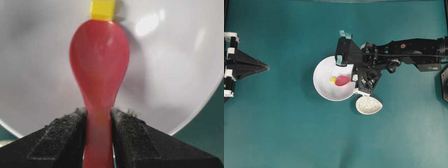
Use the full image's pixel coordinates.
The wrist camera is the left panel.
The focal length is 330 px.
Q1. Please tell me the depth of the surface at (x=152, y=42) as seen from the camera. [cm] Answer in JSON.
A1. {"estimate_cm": 22.3}

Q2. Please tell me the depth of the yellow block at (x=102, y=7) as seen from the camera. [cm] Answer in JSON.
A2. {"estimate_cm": 21.1}

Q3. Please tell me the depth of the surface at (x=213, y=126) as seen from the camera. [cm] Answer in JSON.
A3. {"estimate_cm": 24.2}

